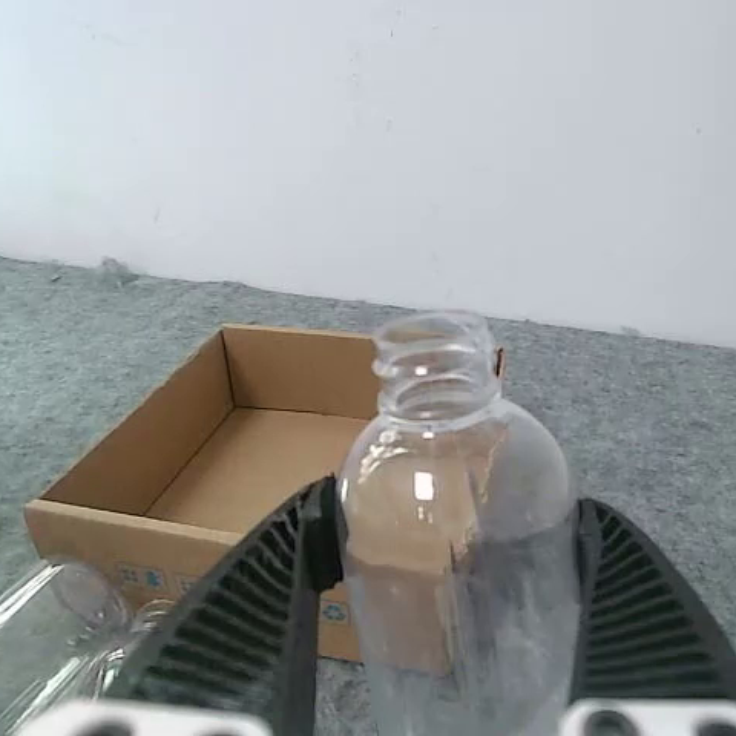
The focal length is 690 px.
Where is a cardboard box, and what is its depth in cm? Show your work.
Location: (124, 445)
Endpoints: (96, 566), (350, 334)
Size in pixels = √((350 − 96)² + (566 − 334)²) = 344 px
Real size ≈ 15.1 cm
Distance from the camera = focal length × real size ÷ size in pixels = 690 × 15.1 ÷ 344 = 30.3 cm
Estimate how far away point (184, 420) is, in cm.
33.0
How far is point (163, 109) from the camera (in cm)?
46.5
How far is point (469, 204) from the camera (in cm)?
43.6
